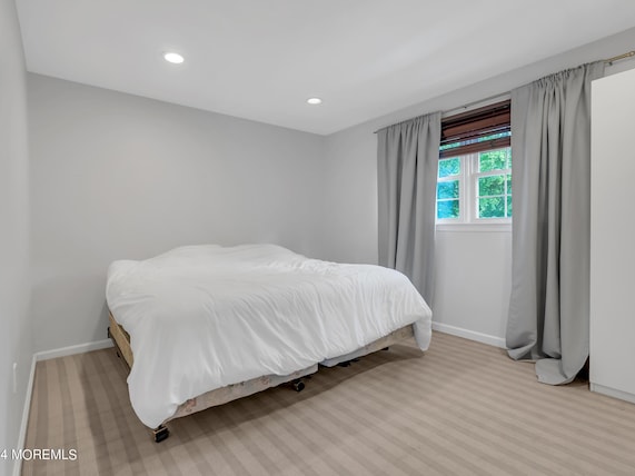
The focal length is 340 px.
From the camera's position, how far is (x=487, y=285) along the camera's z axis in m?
3.08

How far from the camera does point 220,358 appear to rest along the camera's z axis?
1.72 meters

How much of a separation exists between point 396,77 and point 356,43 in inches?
27.2

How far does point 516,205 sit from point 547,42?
3.92 feet

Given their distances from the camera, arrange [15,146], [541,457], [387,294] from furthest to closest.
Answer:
[387,294], [15,146], [541,457]

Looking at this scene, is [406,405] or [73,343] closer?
[406,405]

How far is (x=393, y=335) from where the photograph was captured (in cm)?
268

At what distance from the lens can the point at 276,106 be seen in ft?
12.0

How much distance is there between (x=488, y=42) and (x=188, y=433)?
316 cm

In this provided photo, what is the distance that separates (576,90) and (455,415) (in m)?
2.39

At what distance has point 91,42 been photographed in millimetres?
2405

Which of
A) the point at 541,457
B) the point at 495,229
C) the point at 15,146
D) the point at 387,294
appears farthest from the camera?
the point at 495,229

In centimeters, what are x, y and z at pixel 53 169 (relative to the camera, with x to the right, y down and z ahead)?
(-227, -59, 294)

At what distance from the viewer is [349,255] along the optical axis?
175 inches

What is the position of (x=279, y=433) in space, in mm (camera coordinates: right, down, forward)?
(-199, 1035, 1787)

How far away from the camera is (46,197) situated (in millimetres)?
2910

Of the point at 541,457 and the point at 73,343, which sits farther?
the point at 73,343

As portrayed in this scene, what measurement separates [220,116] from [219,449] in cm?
335

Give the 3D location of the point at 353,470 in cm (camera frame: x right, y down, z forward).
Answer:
(16, 104, 149)

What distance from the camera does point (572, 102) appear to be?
2407mm

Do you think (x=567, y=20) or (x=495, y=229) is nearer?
(x=567, y=20)

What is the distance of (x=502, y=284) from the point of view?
2.98 m

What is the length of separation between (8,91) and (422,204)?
3134 mm
